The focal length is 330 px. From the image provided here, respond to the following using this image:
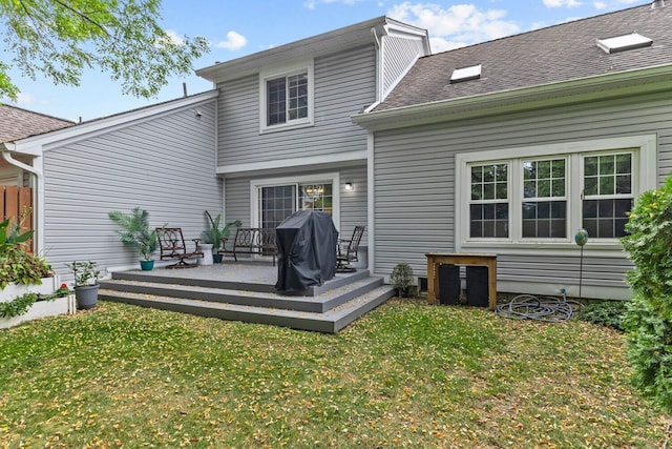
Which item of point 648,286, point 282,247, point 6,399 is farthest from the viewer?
point 282,247

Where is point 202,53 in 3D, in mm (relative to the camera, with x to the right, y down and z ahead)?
(-3268, -4178, 8047)

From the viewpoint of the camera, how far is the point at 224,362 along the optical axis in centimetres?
340

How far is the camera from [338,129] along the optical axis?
7.74 meters

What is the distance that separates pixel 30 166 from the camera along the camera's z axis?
5.78m

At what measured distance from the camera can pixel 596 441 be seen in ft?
7.19

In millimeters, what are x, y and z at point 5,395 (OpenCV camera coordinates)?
(-2749, 1425, 2744)

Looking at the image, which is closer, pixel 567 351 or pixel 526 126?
pixel 567 351

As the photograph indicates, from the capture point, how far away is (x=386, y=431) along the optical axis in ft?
7.54

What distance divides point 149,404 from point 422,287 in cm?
515

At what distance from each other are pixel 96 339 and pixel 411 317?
424 cm

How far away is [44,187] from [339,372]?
20.6 ft

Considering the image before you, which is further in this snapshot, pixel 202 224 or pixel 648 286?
pixel 202 224

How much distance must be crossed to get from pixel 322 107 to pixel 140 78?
460cm

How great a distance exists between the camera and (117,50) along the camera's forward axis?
780 centimetres

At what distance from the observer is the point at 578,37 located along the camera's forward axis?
6.80 meters

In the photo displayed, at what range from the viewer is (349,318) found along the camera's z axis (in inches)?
183

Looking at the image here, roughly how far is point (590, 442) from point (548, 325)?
2.80 metres

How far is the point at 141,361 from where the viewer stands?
3.45 meters

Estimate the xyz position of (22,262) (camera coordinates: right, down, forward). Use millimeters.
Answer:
(-4803, 579, 5051)

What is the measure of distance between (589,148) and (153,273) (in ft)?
26.8

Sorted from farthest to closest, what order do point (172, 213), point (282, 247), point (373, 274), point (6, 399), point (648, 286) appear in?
1. point (172, 213)
2. point (373, 274)
3. point (282, 247)
4. point (6, 399)
5. point (648, 286)

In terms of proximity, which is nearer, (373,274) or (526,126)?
(526,126)
